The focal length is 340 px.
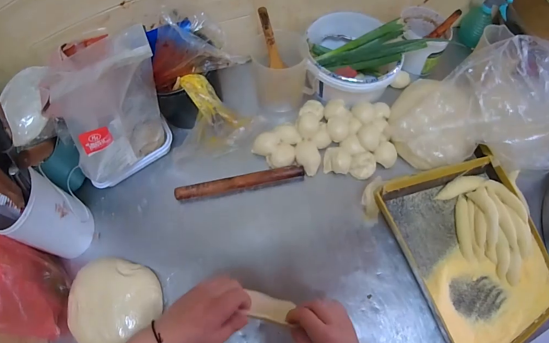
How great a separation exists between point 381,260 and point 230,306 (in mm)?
308

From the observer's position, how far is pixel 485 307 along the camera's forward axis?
1.671ft

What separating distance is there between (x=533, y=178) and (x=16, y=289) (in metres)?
1.086

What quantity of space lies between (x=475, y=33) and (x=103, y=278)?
1.050 meters

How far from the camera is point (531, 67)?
1.746 feet

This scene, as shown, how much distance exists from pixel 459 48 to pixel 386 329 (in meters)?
0.755

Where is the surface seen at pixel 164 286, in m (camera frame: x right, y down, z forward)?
(-0.199, 0.211, 0.564)

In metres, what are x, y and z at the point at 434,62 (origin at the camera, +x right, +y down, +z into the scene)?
(0.371, -0.250, 0.688)

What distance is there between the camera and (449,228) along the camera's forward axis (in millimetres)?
577

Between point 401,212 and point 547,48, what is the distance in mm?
535

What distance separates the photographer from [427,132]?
0.563m

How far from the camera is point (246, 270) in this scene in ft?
1.875

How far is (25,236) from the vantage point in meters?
0.411

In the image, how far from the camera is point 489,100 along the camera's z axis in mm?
524

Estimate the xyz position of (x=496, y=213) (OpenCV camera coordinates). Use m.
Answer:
(0.412, 0.081, 0.522)

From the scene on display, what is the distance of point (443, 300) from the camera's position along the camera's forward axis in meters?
0.511

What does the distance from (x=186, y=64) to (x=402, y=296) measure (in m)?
0.557

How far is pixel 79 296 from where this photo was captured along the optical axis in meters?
0.492
